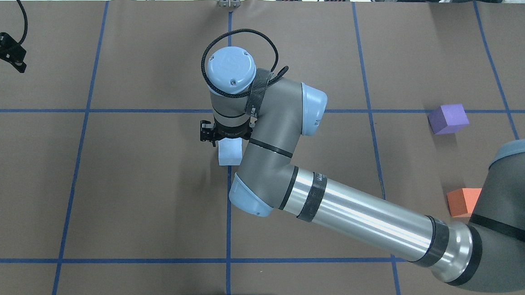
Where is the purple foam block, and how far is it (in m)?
(446, 118), 0.832 m
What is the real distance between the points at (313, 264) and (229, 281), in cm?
20.4
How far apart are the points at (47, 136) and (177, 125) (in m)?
0.351
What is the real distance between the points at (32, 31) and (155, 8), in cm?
38.6
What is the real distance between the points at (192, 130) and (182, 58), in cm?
24.5
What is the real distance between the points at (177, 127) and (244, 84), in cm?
44.2
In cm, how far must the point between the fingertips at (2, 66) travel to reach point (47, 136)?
23.9
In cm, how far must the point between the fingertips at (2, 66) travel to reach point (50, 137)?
24.1
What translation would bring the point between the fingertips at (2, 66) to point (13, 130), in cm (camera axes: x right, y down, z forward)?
-11.5, 12.4, 19.6
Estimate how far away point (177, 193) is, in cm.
81.5
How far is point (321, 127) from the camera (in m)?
0.885
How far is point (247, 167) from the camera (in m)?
0.495
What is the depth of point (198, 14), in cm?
102.0
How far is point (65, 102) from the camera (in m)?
0.900
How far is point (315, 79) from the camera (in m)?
0.939
